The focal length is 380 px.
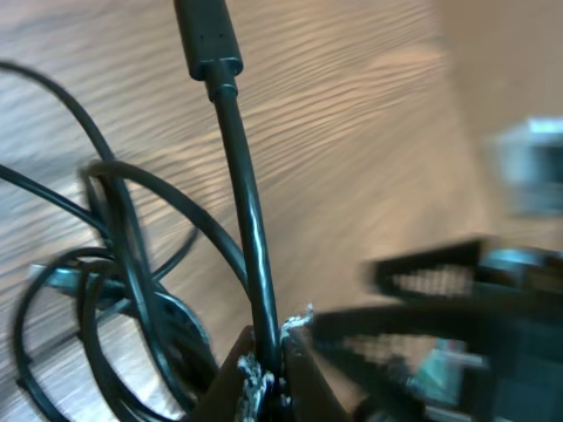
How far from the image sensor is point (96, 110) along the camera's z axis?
0.957 feet

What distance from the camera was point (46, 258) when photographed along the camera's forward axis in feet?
0.86

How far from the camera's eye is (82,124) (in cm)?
28.4

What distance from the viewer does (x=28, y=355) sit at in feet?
0.83

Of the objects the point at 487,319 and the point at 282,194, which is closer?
the point at 487,319

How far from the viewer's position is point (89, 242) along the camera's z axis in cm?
28.1

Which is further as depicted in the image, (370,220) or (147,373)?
(370,220)

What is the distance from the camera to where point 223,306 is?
35.1cm

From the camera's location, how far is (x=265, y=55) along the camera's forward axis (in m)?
0.41

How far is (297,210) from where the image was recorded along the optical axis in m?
0.42

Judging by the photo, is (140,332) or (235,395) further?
(140,332)

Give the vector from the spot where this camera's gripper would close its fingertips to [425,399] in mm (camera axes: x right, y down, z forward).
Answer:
(53, 33, 40)

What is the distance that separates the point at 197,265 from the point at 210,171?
8.7 centimetres

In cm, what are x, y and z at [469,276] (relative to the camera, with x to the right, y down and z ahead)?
(10.5, 3.6, 21.3)

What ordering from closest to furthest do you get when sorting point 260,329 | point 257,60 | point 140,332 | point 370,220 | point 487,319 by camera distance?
1. point 260,329
2. point 487,319
3. point 140,332
4. point 257,60
5. point 370,220

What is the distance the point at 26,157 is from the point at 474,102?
72.7cm

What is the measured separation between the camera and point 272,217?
15.60 inches

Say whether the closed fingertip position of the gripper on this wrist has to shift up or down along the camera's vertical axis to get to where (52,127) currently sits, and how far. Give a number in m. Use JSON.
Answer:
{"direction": "up", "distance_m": 0.094}

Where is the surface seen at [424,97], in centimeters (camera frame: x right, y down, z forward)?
(23.1, -18.3, 61.8)

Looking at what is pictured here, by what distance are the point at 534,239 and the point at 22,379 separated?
2.695 feet

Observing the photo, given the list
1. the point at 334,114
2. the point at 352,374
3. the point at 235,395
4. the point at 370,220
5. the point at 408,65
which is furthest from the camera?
the point at 408,65

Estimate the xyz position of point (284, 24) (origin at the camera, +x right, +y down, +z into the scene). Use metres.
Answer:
(0.003, -0.211, 0.428)

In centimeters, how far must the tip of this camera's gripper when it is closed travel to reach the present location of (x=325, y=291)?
35.3

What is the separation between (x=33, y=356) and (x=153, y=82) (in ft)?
0.75

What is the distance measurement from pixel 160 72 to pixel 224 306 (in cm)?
21.7

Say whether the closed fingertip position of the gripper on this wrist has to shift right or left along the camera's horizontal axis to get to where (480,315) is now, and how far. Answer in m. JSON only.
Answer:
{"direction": "right", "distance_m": 0.063}

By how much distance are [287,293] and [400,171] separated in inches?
10.59
